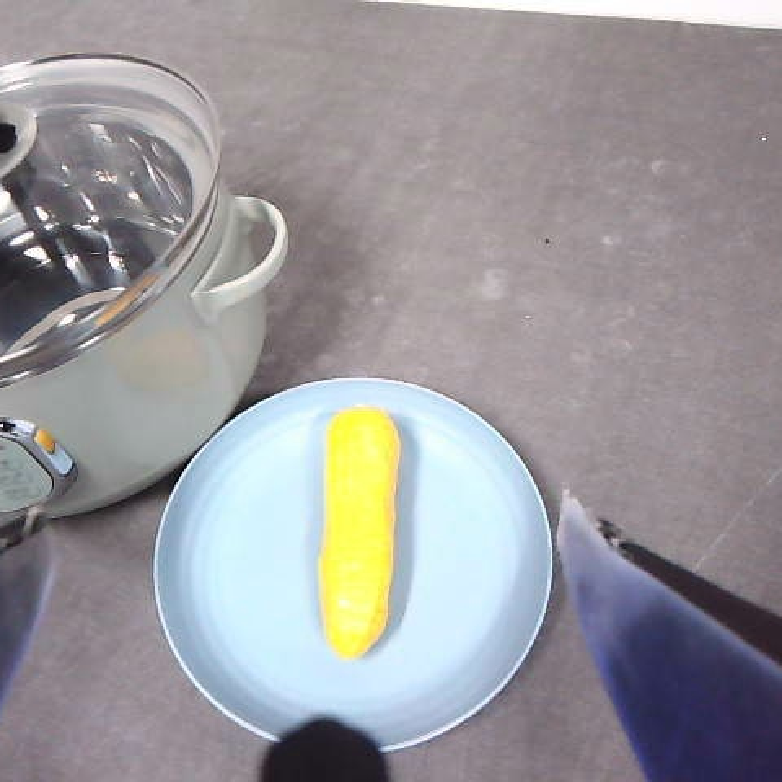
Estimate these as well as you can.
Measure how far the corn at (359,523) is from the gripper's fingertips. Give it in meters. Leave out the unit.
0.231
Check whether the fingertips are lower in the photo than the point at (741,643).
No
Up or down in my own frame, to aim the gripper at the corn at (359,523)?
down
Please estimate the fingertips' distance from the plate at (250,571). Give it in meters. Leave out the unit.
0.266
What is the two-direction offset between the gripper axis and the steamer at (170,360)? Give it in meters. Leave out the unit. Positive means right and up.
[-0.069, -0.045]
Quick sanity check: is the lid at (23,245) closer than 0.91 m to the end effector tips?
Yes
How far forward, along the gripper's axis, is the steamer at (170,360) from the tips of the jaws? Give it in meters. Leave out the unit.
0.225
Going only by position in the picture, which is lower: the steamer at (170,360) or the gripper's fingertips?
The gripper's fingertips
